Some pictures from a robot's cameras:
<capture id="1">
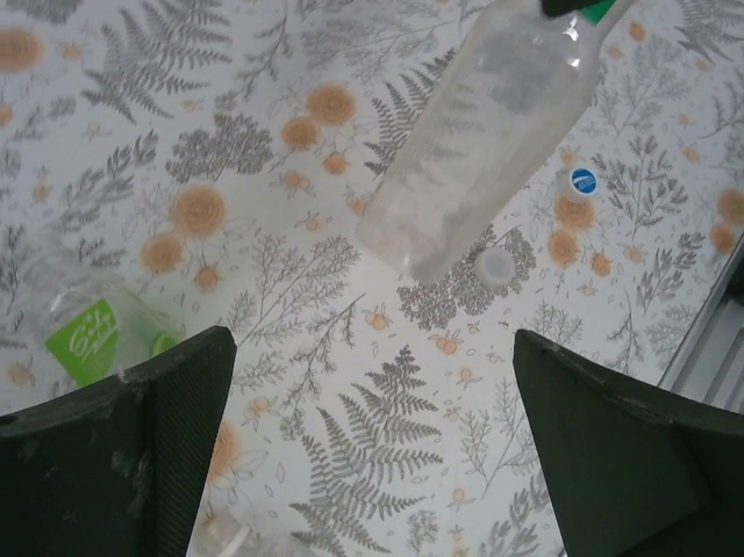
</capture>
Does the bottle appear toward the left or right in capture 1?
left
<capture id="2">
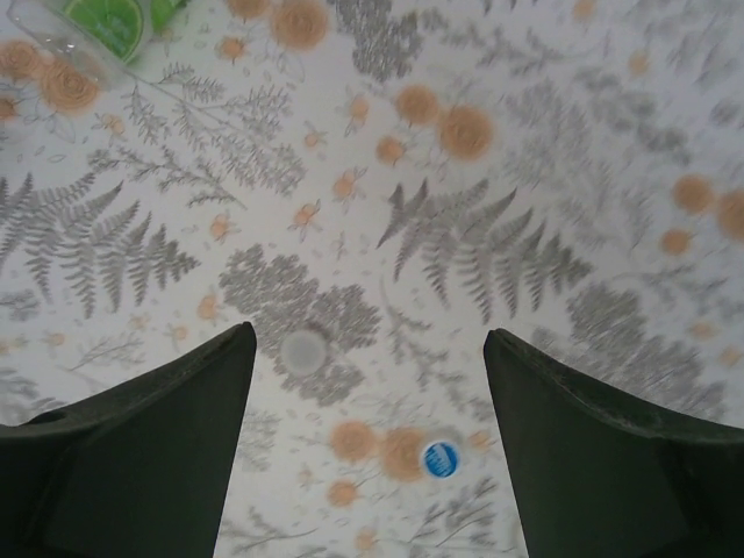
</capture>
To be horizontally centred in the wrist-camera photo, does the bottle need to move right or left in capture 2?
right
